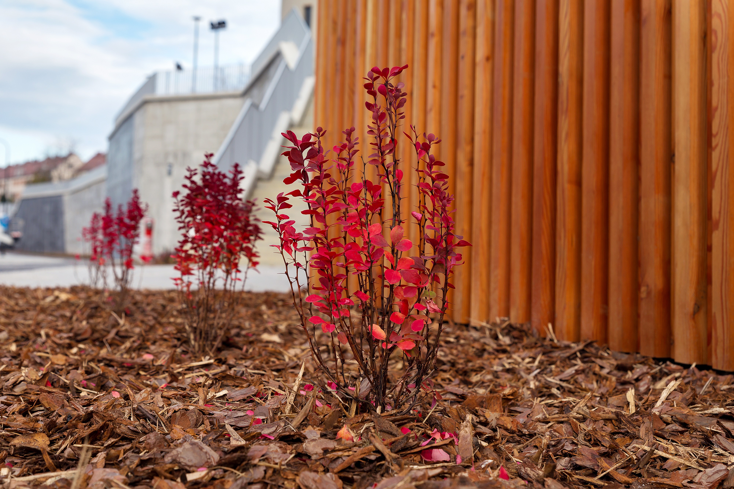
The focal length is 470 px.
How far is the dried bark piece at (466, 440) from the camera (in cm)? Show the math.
Opposite edges: (467, 414), (469, 458)
Real size ≈ 13.2 cm
Size in the image = √((469 − 467)² + (458 − 414)²) = 44 px
Depth = focal length × real size ÷ size in the image = 470 × 13.2 ÷ 44 = 141.0 cm
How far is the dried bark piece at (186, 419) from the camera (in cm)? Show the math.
Opposite edges: (170, 422), (202, 416)
Real size ≈ 10.6 cm
Size in the image = √((202 − 170)² + (422 − 416)²) = 33 px
Depth = focal length × real size ÷ size in the image = 470 × 10.6 ÷ 33 = 151.0 cm
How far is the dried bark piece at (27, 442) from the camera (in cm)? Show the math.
Opposite edges: (10, 442), (49, 442)
Real size ≈ 11.7 cm
Size in the image = 49 − 10 = 39 px
Depth = focal length × real size ÷ size in the image = 470 × 11.7 ÷ 39 = 141.0 cm
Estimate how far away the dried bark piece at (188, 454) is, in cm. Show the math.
Opposite edges: (164, 457), (219, 457)
Real size ≈ 14.3 cm
Size in the image = 219 − 164 = 55 px
Depth = focal length × real size ÷ size in the image = 470 × 14.3 ÷ 55 = 122.2 cm
